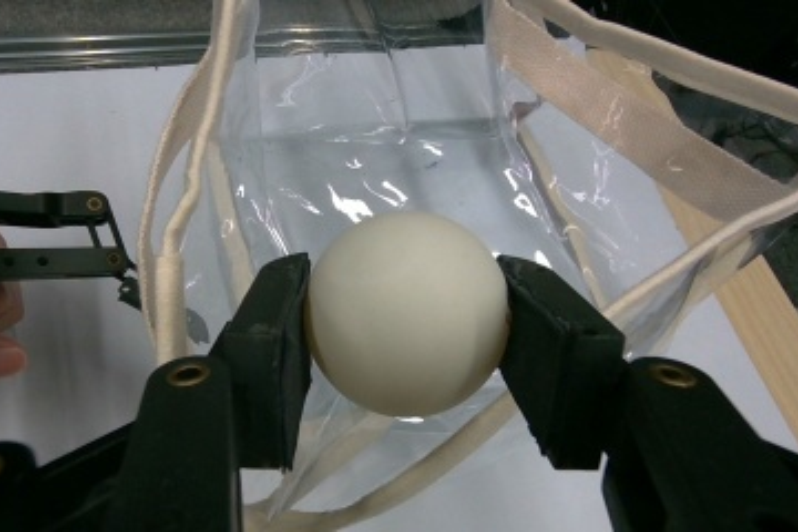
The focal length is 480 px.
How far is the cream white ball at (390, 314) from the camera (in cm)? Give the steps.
Actual size ≈ 3.7 cm
Endpoints: (307, 314), (508, 314)
Apparent size = 508 - 307 = 201 px
Distance from the camera = focal length · actual size / apparent size = 480 · 3.7 / 201 = 8.8 cm
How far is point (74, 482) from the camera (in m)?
0.061
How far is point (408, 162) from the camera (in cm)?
35.7
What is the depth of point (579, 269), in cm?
35.0
